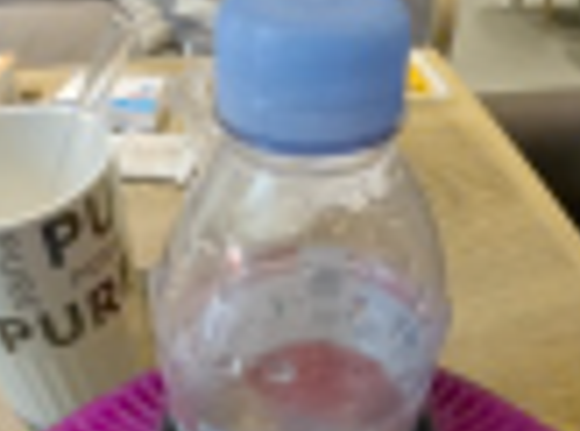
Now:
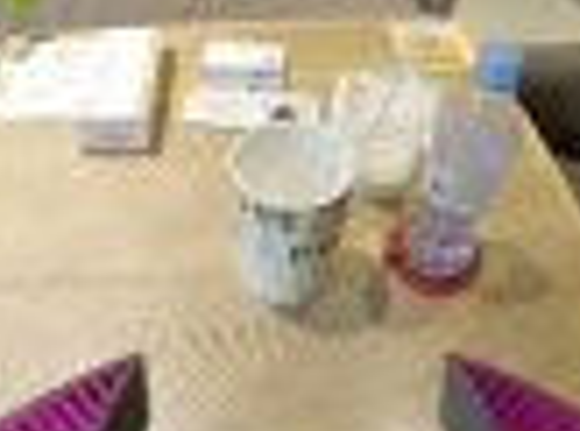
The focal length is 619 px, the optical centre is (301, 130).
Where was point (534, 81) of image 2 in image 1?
[541, 133]
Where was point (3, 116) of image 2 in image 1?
out of view
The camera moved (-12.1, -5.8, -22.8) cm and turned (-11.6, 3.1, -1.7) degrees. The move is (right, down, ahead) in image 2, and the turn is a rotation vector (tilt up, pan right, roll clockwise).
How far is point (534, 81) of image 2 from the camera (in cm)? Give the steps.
Same point in image 1: (541, 133)
Lens distortion: too large to triangulate
Depth by eye ≈ 97.1 cm
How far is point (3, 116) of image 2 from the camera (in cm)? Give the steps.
Same point in image 1: out of view, so can't triangulate
Depth by eye ≈ 64.3 cm
